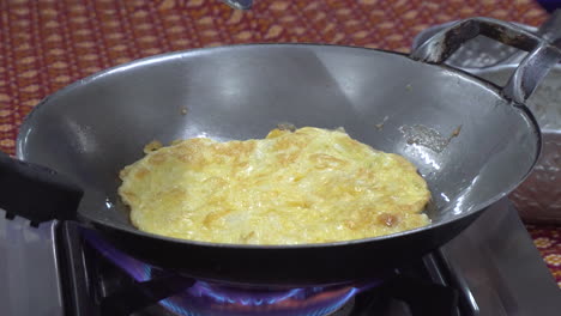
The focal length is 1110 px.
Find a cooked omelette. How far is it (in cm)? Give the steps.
Location: (275, 189)
Opposite edges: (119, 189), (428, 192)
Size in the image = √((428 - 119)² + (192 - 189)²) = 309 px
Actual size ≈ 20.6 cm
Depth = focal length × actual size / size in the image = 1110 × 20.6 / 309 = 74.0 cm
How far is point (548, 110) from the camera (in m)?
0.909
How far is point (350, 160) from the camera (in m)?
0.773
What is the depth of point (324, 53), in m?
0.808
